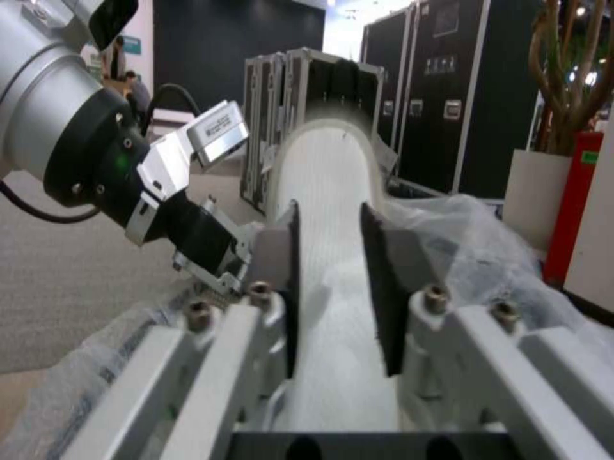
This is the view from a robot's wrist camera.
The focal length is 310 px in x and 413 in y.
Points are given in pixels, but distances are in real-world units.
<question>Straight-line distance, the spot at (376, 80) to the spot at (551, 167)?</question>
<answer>About 0.95 m.</answer>
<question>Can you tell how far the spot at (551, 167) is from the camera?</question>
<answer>About 1.56 m.</answer>
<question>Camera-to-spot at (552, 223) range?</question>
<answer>About 1.58 m.</answer>
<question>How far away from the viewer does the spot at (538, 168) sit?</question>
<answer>About 1.60 m.</answer>
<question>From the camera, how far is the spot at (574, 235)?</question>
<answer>About 1.43 m.</answer>
